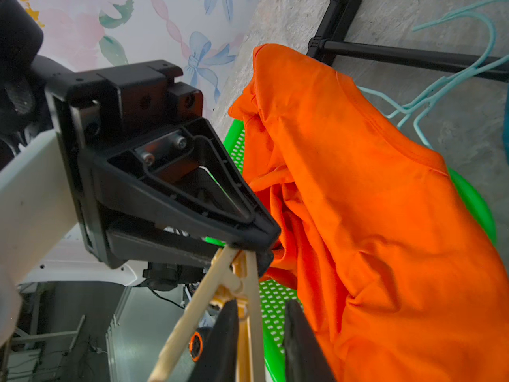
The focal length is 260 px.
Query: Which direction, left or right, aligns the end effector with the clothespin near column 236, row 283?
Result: left
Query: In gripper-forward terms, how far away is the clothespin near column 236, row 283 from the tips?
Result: about 1.2 cm
